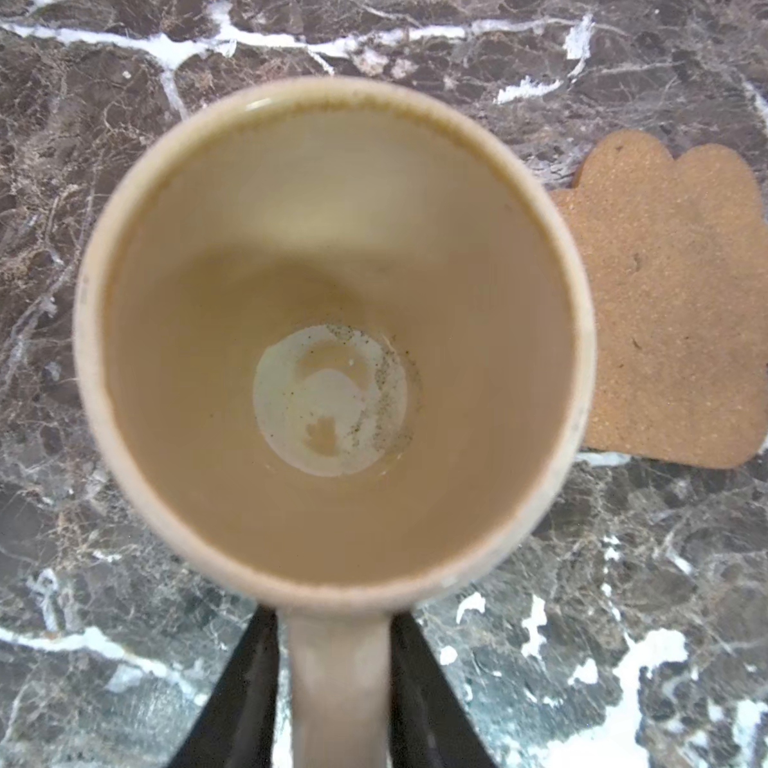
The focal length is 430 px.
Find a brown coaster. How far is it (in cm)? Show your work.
Position in the image: (698, 276)
Opposite edges: (671, 156), (713, 467)
Apparent span = sqrt((713 - 671)**2 + (467 - 156)**2) = 314 px
True span ~ 11.4 cm
Distance from the camera = focal length * true span / apparent span = 430 * 11.4 / 314 = 15.6 cm
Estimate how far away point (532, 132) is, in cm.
17.9
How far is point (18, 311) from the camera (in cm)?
16.9
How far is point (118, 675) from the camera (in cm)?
15.6
